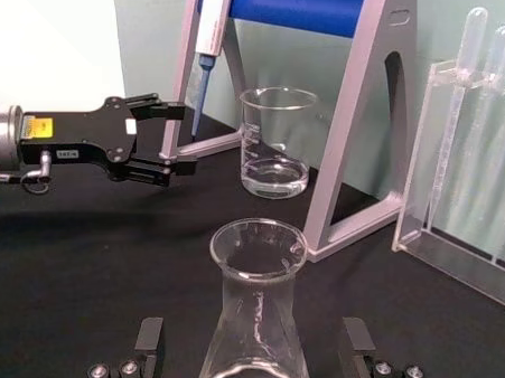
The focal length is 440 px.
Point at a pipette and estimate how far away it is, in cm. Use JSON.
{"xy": [475, 26], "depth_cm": 34.1}
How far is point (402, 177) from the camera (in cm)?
48.7
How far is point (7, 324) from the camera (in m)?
0.354
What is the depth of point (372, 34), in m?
0.361
